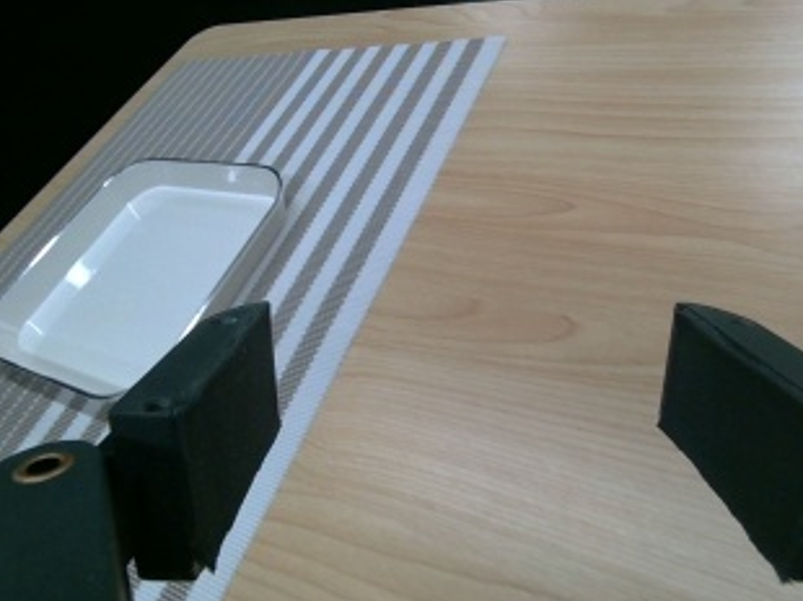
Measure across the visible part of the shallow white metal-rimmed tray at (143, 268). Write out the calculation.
True size ~ 16.0 cm
Edge pixels: (42, 375), (244, 163)
Size in the image = sqrt((244 - 42)**2 + (375 - 163)**2) = 293 px
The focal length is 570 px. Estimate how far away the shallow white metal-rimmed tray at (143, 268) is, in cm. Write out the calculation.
Distance = focal length * true size / size in the image = 570 * 16.0 / 293 = 31.1 cm
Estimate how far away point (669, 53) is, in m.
0.30
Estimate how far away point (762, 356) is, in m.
0.08
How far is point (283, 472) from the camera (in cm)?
22.2
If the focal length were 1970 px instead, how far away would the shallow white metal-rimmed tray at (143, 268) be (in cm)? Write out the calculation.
Distance = focal length * true size / size in the image = 1970 * 16.0 / 293 = 107.6 cm
